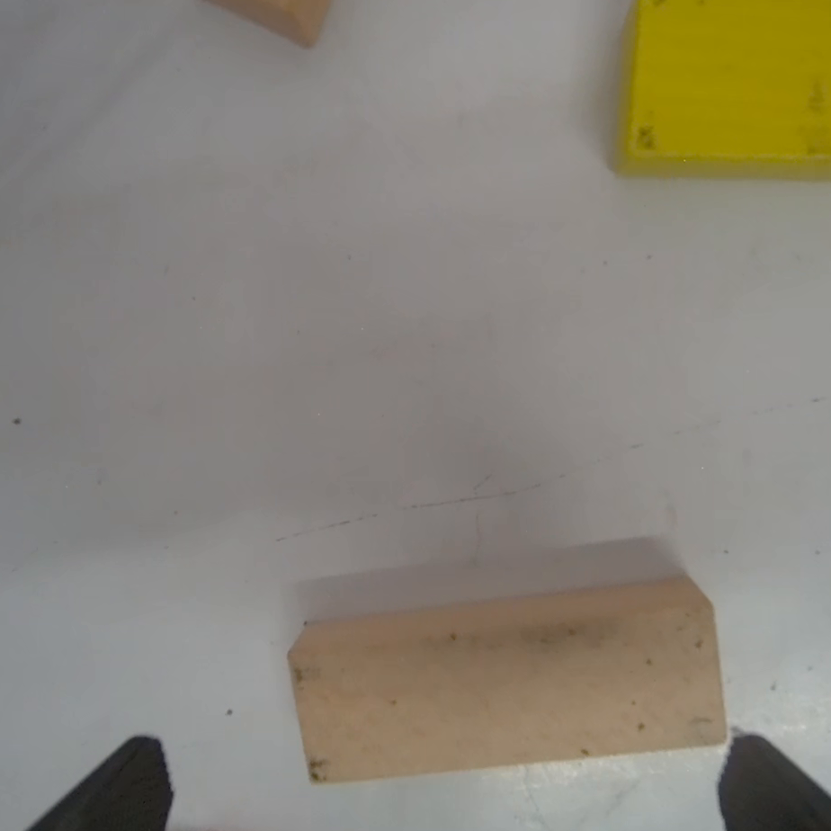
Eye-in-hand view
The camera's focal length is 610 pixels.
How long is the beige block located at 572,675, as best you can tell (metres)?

0.087

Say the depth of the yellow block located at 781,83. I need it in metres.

0.108

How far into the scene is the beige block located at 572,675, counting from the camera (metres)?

0.124

